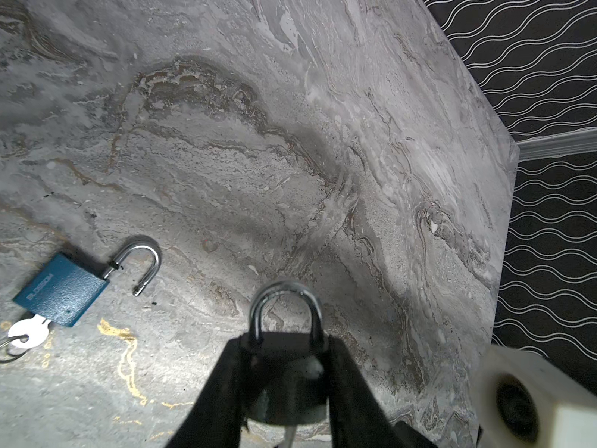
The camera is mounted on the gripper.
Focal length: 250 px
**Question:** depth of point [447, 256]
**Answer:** Close to 0.461 m.

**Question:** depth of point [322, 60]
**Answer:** Close to 0.292 m.

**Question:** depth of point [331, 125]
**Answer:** Close to 0.304 m.

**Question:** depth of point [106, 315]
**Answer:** Close to 0.188 m.

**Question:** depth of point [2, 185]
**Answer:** Close to 0.152 m.

